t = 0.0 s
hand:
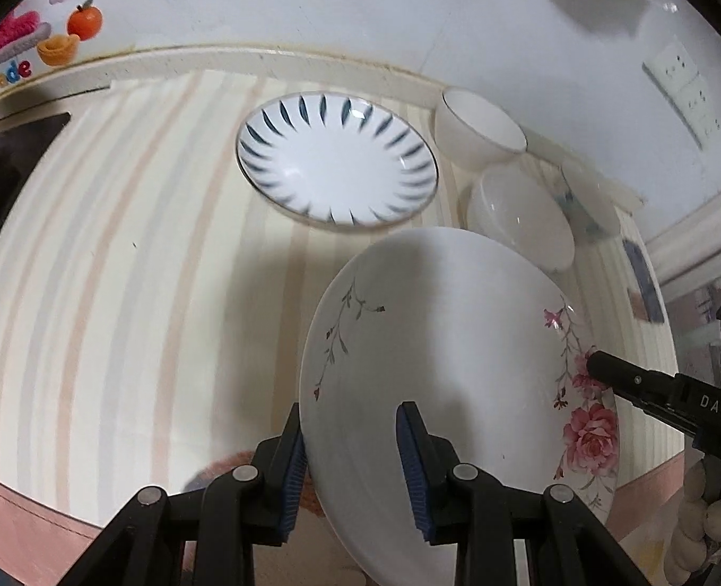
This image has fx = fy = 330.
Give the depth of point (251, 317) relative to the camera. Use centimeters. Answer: 20.9 cm
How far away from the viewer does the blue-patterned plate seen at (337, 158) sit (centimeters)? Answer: 29.3 cm
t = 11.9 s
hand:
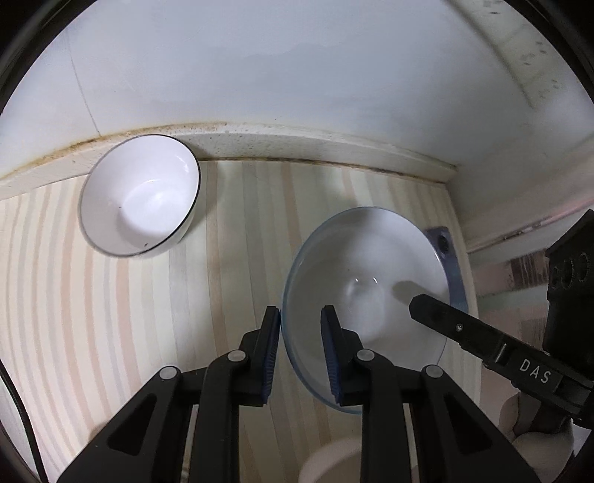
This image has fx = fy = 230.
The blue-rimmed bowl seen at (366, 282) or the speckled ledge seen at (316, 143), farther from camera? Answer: the speckled ledge
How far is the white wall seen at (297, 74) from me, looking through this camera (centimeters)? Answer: 16.5 cm
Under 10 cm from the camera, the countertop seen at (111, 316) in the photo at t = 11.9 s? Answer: no
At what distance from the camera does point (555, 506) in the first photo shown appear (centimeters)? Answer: 5.5 cm
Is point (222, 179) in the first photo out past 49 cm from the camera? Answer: no
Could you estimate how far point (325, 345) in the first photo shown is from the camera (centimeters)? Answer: 12.6 cm
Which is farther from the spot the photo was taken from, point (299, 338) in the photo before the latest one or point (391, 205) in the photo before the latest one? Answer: point (391, 205) in the photo before the latest one
